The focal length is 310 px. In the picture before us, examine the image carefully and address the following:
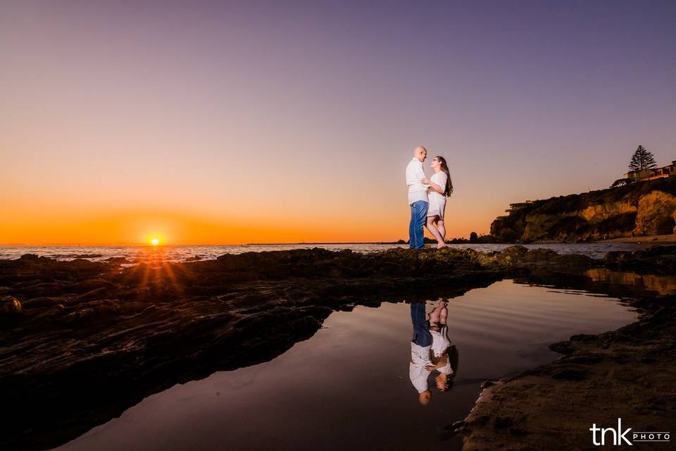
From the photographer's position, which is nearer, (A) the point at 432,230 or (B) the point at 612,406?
(B) the point at 612,406

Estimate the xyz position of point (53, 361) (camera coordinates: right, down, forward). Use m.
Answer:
(-2.23, 1.06, 2.40)

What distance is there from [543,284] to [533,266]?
4336mm

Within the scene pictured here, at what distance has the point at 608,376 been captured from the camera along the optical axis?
1.96 m

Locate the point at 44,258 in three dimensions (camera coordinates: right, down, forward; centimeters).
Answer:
(-846, 96, 882)

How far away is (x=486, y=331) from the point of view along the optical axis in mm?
3334

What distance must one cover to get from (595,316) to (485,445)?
12.3 feet

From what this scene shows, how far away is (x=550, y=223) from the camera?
68.1 m

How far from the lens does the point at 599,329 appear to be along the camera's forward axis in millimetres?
3354

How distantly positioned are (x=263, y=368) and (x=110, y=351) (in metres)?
1.30

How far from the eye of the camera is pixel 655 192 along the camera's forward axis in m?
48.7

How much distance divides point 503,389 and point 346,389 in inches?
38.5

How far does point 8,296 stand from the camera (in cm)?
362

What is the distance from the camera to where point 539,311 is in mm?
4316

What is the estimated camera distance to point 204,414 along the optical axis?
1797mm

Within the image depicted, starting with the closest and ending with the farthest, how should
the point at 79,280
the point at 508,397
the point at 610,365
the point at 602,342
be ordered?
the point at 508,397 → the point at 610,365 → the point at 602,342 → the point at 79,280

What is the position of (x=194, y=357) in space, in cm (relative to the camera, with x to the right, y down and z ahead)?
(-123, 114, 264)

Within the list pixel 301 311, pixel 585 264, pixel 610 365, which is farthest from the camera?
pixel 585 264

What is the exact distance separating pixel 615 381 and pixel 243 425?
87.5 inches

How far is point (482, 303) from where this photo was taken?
489cm

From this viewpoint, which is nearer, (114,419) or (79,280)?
(114,419)

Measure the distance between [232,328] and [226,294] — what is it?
1823 mm

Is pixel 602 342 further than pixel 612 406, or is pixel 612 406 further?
pixel 602 342
